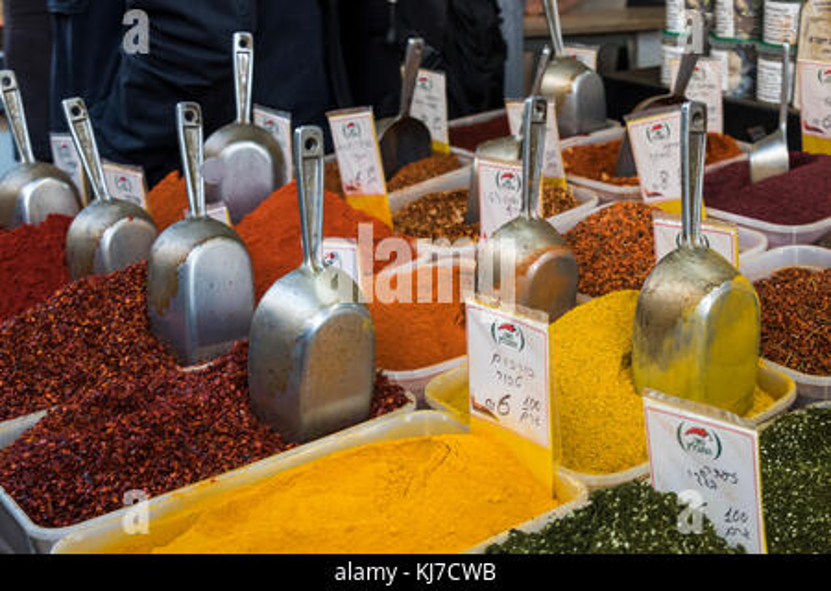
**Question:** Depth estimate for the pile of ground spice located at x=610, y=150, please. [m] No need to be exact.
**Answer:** 1.85 m.

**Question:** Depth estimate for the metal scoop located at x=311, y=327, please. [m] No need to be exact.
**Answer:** 1.14 m.

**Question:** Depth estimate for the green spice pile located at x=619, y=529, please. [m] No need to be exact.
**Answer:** 1.00 m.

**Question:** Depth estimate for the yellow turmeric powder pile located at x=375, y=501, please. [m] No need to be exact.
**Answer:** 1.06 m.

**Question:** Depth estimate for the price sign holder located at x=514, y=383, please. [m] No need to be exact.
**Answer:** 1.09 m.

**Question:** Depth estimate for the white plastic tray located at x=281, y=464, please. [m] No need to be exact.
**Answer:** 1.12 m.

